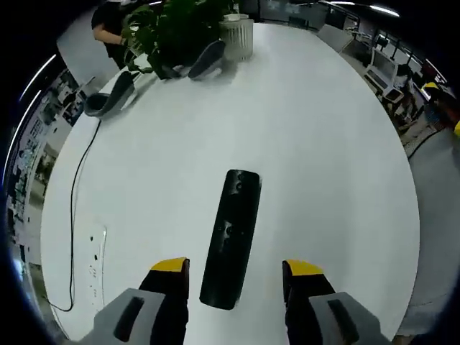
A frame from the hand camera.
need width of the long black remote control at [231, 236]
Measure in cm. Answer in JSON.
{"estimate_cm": 4.1}
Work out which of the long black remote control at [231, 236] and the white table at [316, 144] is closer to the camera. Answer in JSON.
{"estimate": "long black remote control"}
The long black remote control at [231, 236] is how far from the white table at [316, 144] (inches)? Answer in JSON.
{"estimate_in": 6.6}
